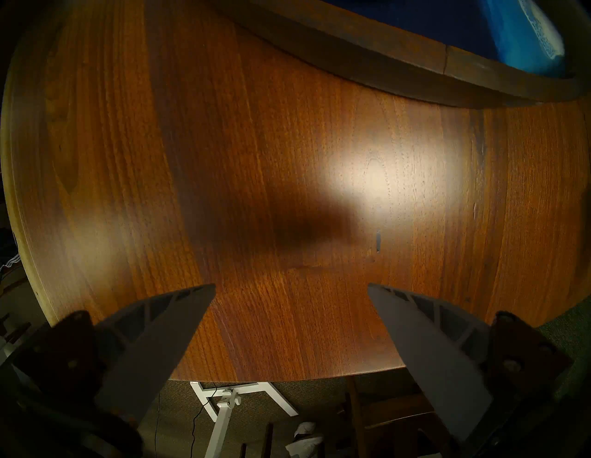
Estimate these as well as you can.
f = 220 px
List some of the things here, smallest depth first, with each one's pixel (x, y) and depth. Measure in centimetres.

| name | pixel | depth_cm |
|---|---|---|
| wooden tray | [345, 43] | 8.9 |
| wooden chair | [395, 426] | 75.4 |
| white metal stand | [230, 397] | 116.1 |

